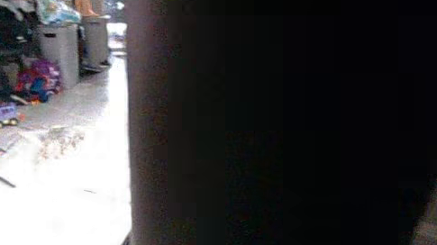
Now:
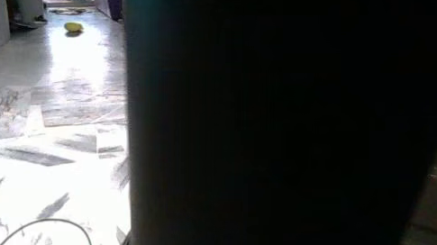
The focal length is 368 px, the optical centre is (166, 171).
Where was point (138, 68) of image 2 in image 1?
on the gripper
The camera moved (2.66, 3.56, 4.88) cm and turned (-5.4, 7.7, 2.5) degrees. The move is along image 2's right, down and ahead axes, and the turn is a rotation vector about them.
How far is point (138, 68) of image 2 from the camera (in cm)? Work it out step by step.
Match in image 1: it moves with the camera, so can't triangulate
Estimated depth ≈ 6.1 cm
